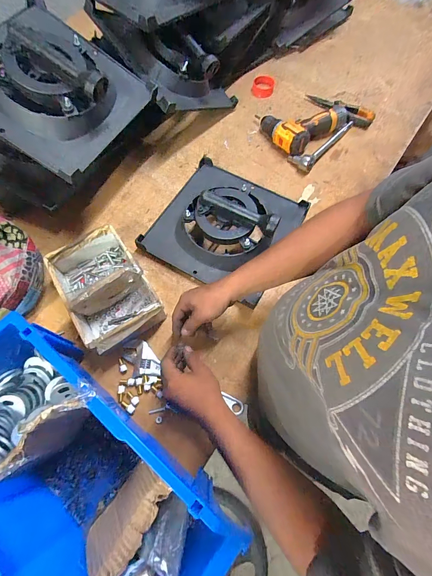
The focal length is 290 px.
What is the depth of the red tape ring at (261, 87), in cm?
88.0
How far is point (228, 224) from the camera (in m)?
0.594
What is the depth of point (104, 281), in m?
0.525
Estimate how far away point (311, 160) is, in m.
0.768
